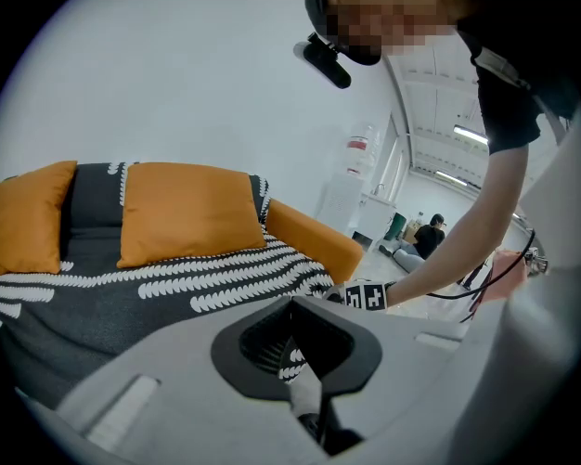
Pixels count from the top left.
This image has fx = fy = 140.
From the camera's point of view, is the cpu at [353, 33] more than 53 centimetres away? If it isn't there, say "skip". skip
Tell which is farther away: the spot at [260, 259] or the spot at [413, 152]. It's the spot at [413, 152].
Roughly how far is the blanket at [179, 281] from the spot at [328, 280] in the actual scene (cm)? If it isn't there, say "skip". About 48.0 centimetres, straight-line.
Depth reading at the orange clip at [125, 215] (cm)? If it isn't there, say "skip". skip
